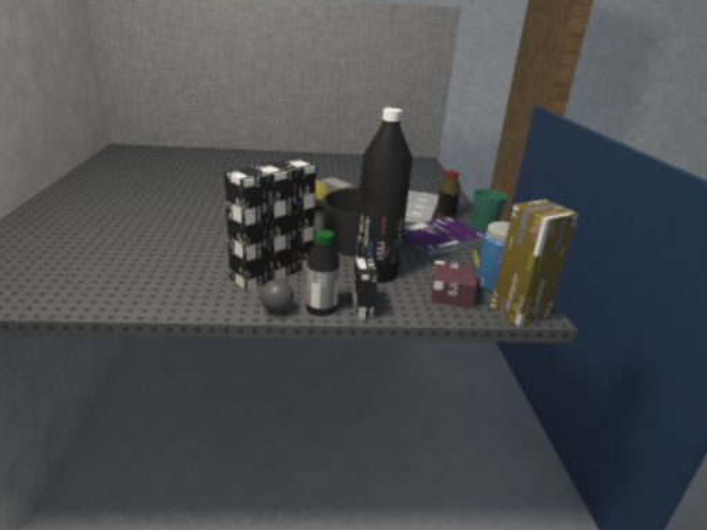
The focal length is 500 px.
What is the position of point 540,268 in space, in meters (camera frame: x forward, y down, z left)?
(0.810, 0.006, -0.300)

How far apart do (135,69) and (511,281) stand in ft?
4.582

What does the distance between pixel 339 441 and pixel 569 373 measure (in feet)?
2.363

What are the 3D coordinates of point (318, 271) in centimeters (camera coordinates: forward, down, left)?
(79.9, 1.0, 5.6)

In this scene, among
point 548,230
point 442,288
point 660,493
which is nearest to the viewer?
point 548,230

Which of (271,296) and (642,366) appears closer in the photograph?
(271,296)

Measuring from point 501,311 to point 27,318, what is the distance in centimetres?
77.8

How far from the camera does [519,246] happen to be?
0.820 m

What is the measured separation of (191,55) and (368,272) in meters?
1.183

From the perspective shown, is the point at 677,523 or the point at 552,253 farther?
the point at 677,523

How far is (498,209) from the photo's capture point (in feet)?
3.872

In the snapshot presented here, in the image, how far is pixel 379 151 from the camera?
0.851 meters

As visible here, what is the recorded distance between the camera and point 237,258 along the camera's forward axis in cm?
88.5

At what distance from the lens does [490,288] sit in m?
0.942

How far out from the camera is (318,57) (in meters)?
1.638

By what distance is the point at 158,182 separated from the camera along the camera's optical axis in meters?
1.388

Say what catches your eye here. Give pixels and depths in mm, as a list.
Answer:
- box (269, 221): 870 mm
- cup (487, 208): 1176 mm
- bottle (448, 195): 1233 mm

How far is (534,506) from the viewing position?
1.374 m
